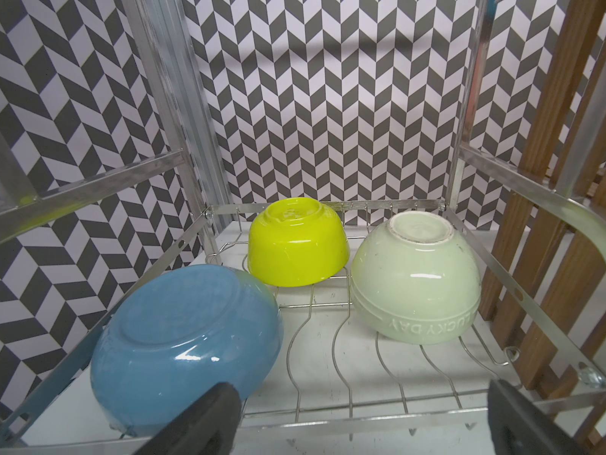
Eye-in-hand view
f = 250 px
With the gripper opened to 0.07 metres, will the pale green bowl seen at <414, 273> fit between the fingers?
No
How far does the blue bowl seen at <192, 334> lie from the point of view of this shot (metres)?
The depth is 0.159 metres.
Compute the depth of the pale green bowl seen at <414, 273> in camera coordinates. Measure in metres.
Somewhere near 0.191 metres.
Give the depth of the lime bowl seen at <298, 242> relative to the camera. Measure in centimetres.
Somewhere near 25.4 centimetres.
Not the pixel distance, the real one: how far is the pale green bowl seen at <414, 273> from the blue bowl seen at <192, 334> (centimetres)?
Roughly 15.6 centimetres.
